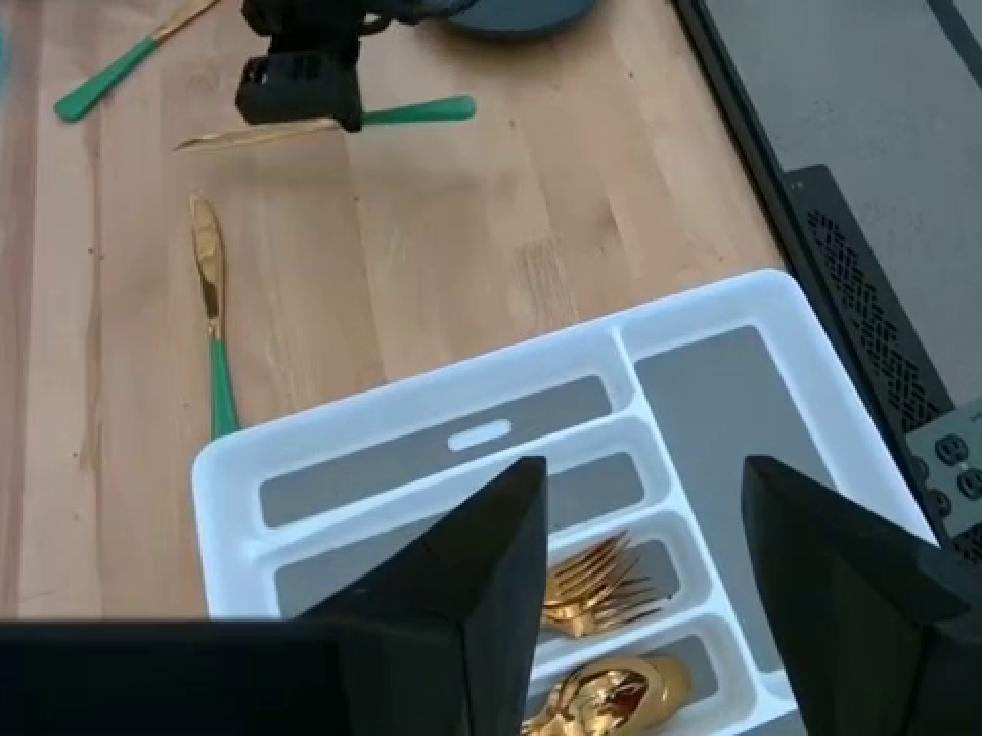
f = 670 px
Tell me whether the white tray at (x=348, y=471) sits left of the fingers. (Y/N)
Y.

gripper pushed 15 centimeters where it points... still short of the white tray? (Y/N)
Y.

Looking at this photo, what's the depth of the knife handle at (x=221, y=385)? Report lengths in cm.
44.7

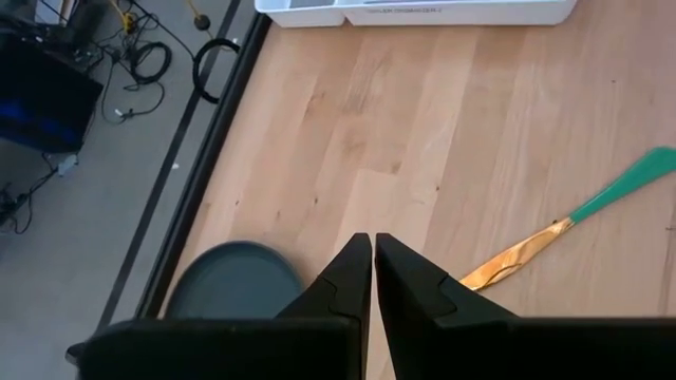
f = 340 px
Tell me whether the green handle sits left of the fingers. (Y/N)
N.

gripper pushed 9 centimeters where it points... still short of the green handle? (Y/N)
Y.

